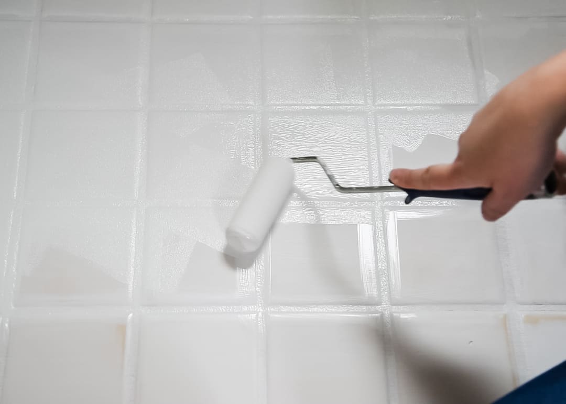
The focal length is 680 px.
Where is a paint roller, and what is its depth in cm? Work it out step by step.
Pixel: (282, 185)
Edges: (239, 206), (556, 178)
Apparent span = √((556 − 239)² + (206 − 178)²) = 318 px
Actual span ≈ 29.1 cm
Distance from the camera = focal length × actual span ÷ apparent span = 680 × 29.1 ÷ 318 = 62.2 cm
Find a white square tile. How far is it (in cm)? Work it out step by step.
Pixel: (75, 255)
Edges: (18, 265), (132, 246)
Apparent span = √((132 − 18)² + (265 − 246)²) = 116 px
Actual span ≈ 11.0 cm
Distance from the camera = focal length × actual span ÷ apparent span = 680 × 11.0 ÷ 116 = 64.5 cm
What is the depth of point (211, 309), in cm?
63.3
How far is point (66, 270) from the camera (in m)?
0.64
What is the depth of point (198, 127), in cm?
68.6
